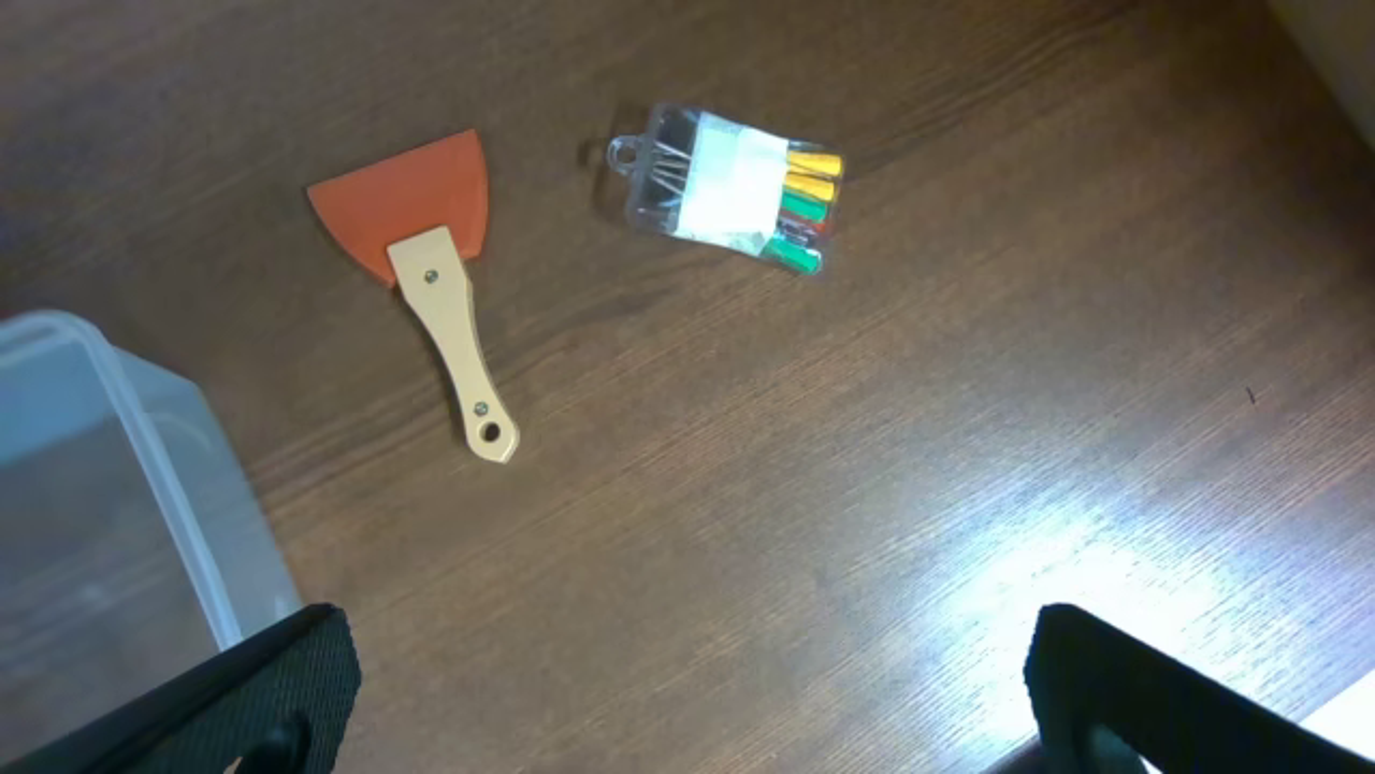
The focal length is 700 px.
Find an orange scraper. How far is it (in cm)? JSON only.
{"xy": [402, 207], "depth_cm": 38.6}
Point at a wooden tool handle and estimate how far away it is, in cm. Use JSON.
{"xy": [432, 278], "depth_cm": 37.1}
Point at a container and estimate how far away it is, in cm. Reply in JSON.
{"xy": [145, 579], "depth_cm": 36.1}
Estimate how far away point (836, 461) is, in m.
0.385
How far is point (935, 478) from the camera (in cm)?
38.6
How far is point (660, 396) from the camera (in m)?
0.385
